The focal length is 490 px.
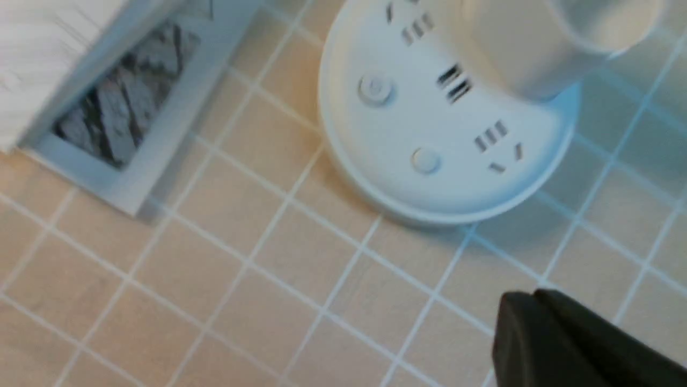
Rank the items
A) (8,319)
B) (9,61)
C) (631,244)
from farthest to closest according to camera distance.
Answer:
(631,244) > (8,319) > (9,61)

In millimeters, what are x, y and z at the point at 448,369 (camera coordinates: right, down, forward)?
(58, 94, 267)

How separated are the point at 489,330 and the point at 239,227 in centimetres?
14.9

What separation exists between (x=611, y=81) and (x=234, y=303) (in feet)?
0.81

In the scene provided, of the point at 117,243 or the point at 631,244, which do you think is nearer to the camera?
the point at 117,243

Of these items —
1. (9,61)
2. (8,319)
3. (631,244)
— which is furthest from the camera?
(631,244)

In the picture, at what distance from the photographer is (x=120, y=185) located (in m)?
0.25

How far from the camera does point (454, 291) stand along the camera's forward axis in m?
0.27

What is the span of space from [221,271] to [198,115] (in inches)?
3.33

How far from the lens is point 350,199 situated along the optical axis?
0.27 metres

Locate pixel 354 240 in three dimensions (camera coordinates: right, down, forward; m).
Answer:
(0.006, 0.023, 0.268)

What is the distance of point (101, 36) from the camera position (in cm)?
22.1

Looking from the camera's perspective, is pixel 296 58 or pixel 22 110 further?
pixel 296 58

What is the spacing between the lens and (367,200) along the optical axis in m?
0.26

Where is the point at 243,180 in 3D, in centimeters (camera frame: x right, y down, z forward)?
(-5.4, -1.0, 26.3)

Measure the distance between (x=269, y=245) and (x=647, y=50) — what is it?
0.25m

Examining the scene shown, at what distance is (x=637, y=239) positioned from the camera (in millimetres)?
283

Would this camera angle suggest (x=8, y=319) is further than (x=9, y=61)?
Yes

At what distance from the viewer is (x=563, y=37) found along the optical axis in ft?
0.62

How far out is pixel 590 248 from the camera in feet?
0.92

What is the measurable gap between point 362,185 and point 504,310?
0.453 feet

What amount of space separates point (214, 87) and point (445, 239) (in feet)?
0.50

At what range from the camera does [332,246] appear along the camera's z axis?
266 millimetres
